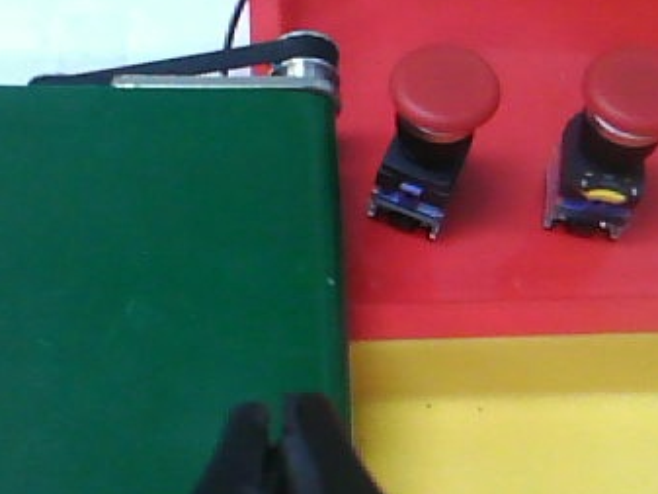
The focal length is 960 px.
(1) Estimate the camera's range to point (387, 440). Measure in cm. Digits only.
Solution: 34.5
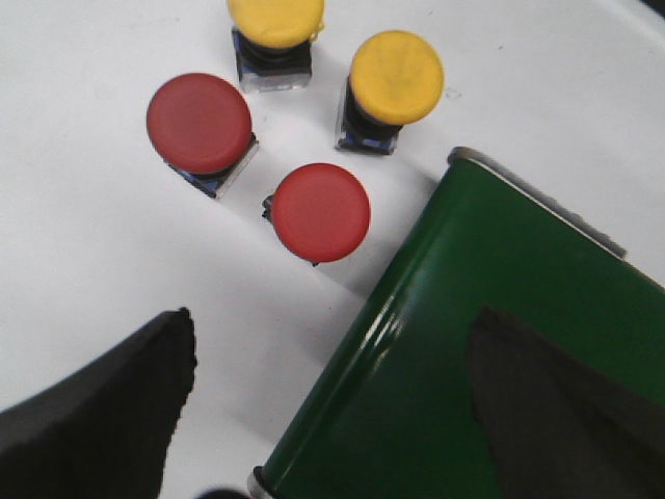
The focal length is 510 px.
(2) Estimate the camera's range to point (150, 224). Measure in cm. Digits only.
Solution: 25.8
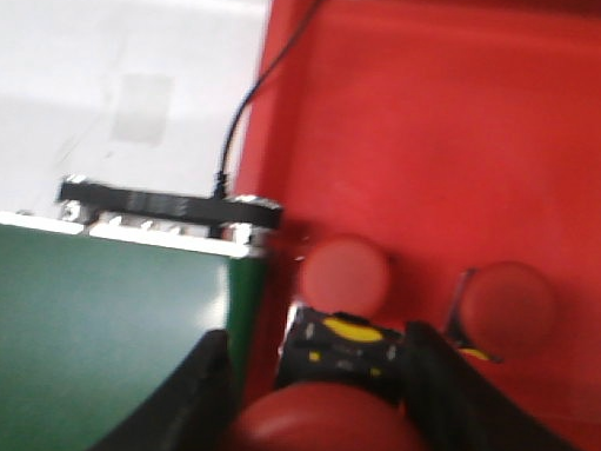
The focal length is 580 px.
(3) Estimate the camera's range to the red tray @ (506, 121). Measure in cm. Digits only.
Solution: 31.5
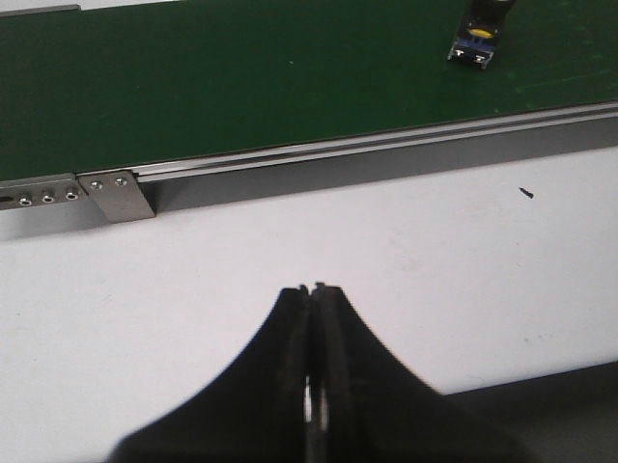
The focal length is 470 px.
(4) Estimate the camera's range to point (192, 83). Measure in cm. Digits only.
Solution: 34.8
